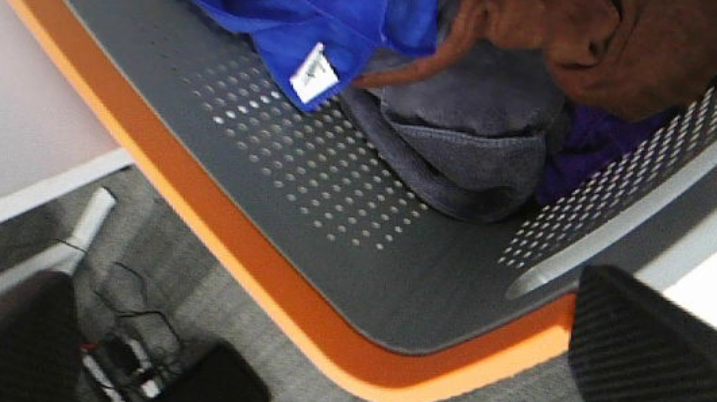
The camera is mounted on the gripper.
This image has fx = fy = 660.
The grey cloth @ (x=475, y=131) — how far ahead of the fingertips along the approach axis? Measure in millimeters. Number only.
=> 241
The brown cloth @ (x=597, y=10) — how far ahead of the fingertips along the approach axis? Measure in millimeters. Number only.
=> 234
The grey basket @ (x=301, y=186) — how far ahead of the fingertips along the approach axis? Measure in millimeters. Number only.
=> 233
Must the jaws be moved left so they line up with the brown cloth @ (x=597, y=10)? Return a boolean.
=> false
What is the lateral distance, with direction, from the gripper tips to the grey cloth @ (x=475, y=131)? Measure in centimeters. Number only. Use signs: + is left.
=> -9
